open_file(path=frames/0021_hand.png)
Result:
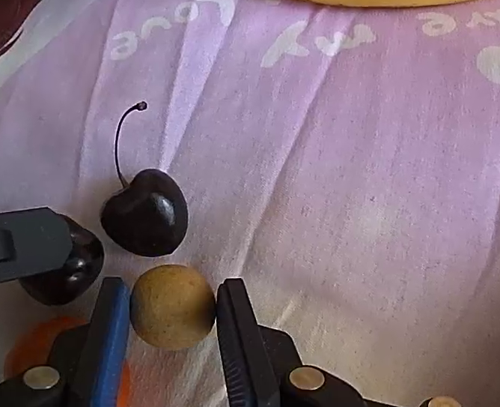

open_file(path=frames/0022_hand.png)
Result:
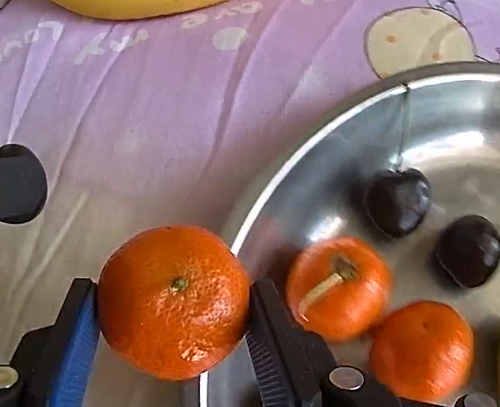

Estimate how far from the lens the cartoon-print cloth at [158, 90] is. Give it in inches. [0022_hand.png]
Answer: 8.9
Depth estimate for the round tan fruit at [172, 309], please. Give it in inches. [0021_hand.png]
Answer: 4.7
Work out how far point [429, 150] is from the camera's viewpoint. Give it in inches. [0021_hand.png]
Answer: 5.6
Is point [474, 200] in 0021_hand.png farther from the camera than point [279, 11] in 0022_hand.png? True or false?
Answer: false
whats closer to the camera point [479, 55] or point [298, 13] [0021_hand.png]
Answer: point [479, 55]
